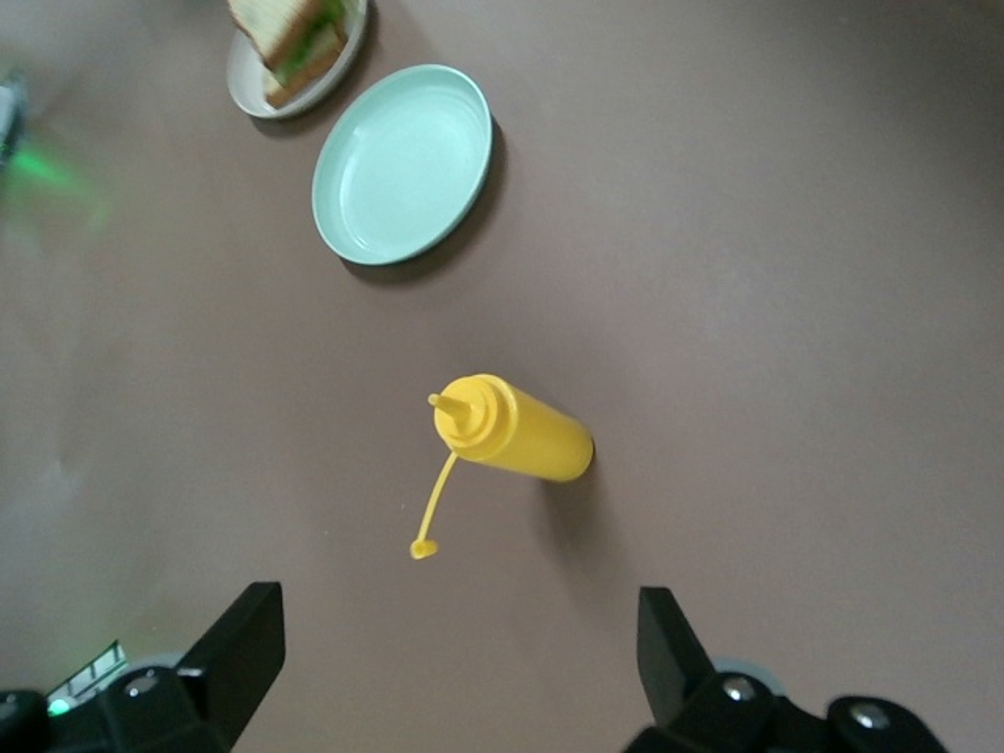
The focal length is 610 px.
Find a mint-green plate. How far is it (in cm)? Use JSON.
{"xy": [402, 163], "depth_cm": 57.6}
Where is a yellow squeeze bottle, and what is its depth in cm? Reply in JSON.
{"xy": [490, 424], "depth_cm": 31.0}
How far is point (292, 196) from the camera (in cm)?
64.7
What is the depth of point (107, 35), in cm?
92.7
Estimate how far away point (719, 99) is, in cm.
45.3
